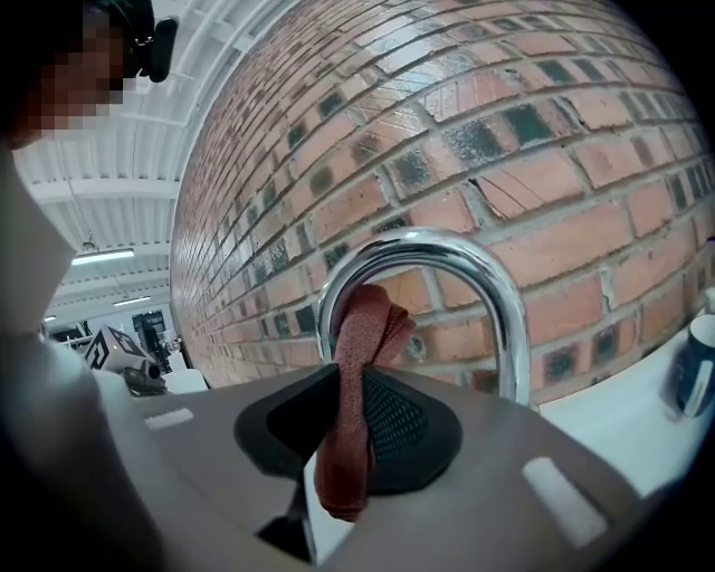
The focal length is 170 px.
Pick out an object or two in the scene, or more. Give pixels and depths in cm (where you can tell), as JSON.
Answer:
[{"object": "blue-and-white mug", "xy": [693, 364]}, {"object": "chrome arched faucet", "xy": [447, 267], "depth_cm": 8.7}, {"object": "dark red cloth", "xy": [354, 380], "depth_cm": 10.2}]

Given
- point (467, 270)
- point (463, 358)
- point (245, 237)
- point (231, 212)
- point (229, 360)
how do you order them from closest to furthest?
1. point (467, 270)
2. point (463, 358)
3. point (245, 237)
4. point (231, 212)
5. point (229, 360)

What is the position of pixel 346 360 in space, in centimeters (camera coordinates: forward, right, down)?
(10.6, -0.6, 5.1)

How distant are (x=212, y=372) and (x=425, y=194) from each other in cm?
153.4

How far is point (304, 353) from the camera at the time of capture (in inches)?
11.32

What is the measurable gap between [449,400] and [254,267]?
1.276ft

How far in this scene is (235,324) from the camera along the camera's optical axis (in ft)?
1.467

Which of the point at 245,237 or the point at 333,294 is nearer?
the point at 333,294

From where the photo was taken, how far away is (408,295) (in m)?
0.180

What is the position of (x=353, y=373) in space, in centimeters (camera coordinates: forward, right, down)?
(10.4, -0.2, 6.0)

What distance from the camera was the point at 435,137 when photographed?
13.6 cm

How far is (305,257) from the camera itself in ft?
0.818

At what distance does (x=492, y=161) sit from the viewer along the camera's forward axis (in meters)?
0.115

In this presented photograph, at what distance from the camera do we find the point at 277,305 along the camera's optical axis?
1.001 ft

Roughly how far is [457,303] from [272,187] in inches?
13.69

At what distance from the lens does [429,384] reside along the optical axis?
7.6cm

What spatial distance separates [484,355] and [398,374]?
126 millimetres

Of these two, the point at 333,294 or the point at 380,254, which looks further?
the point at 333,294
